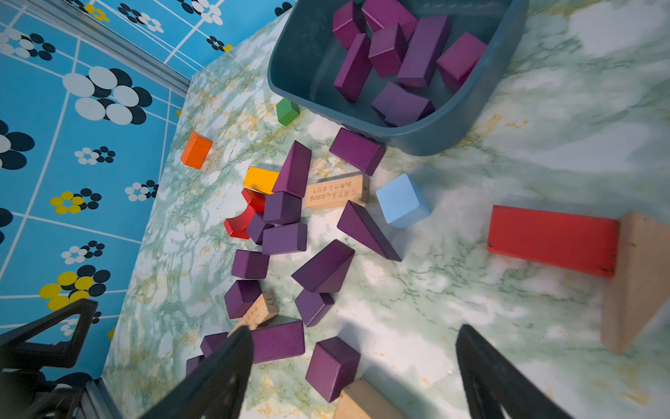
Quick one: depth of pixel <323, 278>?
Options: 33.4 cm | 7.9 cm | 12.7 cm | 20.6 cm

20.6 cm

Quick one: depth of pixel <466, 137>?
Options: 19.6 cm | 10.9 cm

19.6 cm

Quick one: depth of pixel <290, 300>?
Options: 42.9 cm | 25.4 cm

25.4 cm

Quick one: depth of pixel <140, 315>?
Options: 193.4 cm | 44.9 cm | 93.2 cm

44.9 cm

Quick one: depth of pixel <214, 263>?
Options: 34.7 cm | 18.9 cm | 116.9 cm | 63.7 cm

34.7 cm

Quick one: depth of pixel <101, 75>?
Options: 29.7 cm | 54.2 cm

54.2 cm

